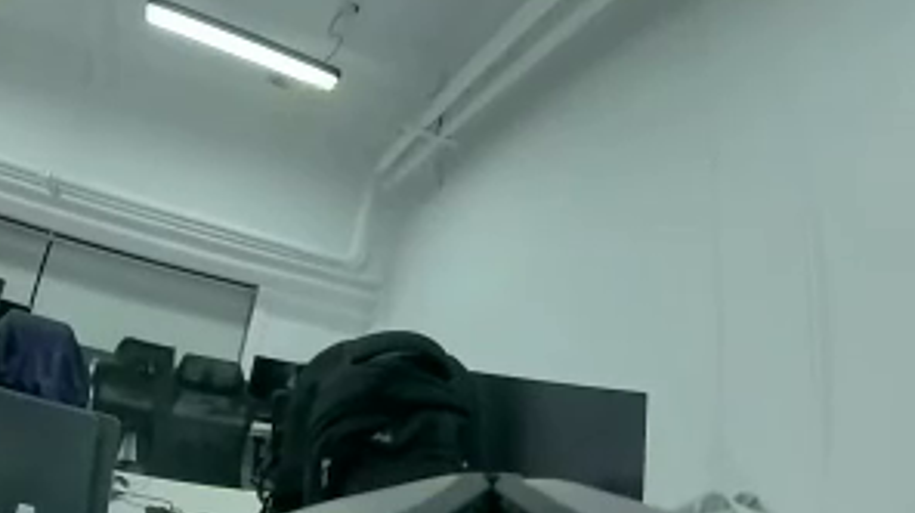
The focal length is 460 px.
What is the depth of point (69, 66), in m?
2.705
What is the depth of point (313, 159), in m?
3.625
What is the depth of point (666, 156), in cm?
160.0
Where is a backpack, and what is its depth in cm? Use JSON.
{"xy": [372, 406], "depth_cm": 62.4}
